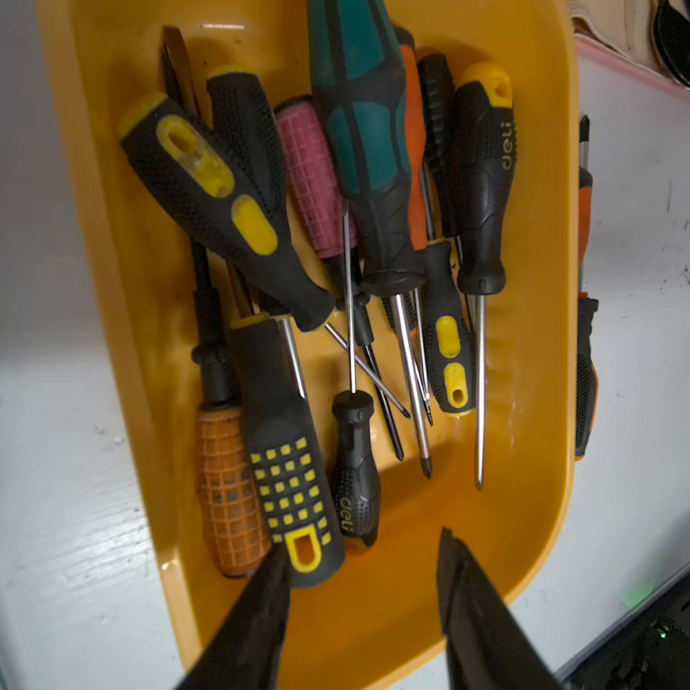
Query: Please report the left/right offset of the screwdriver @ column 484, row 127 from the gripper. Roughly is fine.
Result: 5 cm right
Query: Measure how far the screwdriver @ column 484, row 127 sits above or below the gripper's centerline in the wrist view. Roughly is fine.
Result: 9 cm up
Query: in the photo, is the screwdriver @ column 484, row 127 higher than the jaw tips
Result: yes
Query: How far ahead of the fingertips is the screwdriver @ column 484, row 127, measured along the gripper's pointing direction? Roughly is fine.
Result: 11 cm
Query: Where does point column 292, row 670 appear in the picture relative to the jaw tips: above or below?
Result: below
